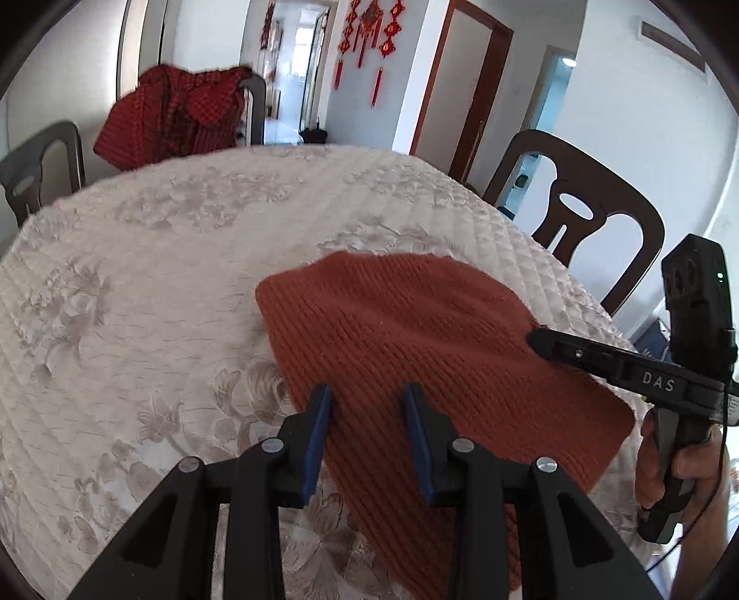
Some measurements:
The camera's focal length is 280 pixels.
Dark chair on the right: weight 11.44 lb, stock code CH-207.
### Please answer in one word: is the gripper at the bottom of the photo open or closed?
Open

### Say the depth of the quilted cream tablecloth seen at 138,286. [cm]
17.6

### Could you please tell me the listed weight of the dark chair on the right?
11.44 lb

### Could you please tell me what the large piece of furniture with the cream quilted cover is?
It is a table.

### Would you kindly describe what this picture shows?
A rust-red knitted garment lies on a cloth-covered table between two gripper fingers, while a hand at the right holds another gripper against it, with dark chairs and red hanging decorations in the background.

